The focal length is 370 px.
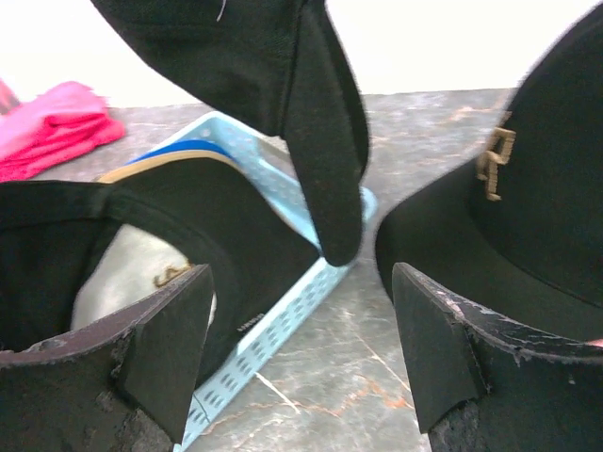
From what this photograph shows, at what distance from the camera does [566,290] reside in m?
0.198

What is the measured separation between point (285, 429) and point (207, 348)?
4.32 inches

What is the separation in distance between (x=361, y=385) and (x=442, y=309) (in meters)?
0.226

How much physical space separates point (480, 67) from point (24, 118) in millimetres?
616

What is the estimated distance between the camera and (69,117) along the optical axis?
456 mm

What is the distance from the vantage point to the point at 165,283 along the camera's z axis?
31.2 centimetres

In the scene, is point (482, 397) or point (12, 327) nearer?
point (482, 397)

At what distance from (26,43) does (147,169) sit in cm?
37.8

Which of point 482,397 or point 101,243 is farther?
point 101,243

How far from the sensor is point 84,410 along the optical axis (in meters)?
0.062

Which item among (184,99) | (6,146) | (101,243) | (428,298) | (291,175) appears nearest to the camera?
(428,298)

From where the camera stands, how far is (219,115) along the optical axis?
0.380m

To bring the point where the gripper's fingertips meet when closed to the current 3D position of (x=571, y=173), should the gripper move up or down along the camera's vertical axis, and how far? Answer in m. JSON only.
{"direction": "up", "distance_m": 0.043}

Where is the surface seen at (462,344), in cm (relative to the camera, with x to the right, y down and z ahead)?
(3.5, 2.7, 8.2)

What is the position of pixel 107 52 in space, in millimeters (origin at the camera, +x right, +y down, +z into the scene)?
(-278, -241, 507)

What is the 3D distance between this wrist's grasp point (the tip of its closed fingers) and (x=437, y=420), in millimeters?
71

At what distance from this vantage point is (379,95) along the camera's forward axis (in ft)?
1.694

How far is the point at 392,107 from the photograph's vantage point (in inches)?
19.63

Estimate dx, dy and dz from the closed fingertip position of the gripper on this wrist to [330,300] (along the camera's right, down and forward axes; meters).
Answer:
(0.023, 0.050, 0.189)

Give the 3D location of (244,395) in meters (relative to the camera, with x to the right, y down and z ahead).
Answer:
(-0.051, 0.138, 0.295)

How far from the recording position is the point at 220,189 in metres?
0.336

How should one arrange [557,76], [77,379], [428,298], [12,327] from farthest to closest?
[12,327], [557,76], [428,298], [77,379]

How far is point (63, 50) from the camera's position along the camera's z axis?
1.670ft

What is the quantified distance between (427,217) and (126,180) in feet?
0.796

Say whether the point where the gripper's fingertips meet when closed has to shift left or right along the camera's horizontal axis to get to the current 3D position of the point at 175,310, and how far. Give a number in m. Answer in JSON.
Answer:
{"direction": "left", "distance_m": 0.035}

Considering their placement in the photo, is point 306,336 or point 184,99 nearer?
point 306,336

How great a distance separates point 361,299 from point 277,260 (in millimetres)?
85
